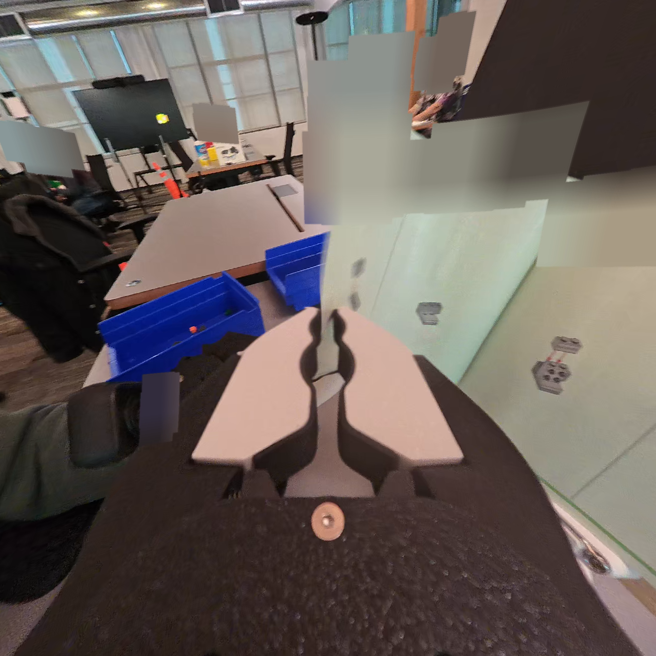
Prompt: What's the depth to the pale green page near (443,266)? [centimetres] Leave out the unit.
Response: 16.8

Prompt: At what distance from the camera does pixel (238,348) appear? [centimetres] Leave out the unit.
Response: 22.1

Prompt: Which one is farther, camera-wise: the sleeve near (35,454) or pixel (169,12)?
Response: pixel (169,12)

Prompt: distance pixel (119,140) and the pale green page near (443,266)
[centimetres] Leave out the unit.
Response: 649.7

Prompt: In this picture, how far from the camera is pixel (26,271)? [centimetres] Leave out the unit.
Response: 100.3

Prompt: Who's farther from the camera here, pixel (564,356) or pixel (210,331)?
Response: pixel (210,331)

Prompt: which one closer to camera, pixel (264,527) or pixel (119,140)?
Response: pixel (264,527)

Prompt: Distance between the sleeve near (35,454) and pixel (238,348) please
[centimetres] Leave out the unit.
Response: 32.6

